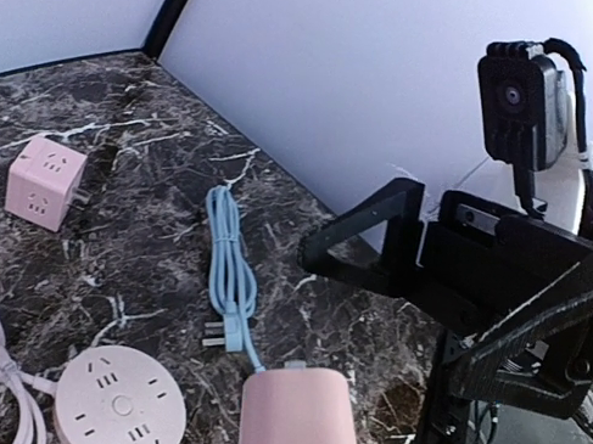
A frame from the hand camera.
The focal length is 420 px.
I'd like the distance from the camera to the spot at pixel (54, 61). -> Approx. 552mm.
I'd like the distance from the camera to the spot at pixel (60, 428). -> Approx. 229mm.
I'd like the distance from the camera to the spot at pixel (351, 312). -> Approx. 529mm.
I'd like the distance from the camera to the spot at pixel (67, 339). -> Approx. 300mm.
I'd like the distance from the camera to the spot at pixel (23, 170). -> Approx. 310mm.
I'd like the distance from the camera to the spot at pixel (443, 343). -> Approx. 596mm.
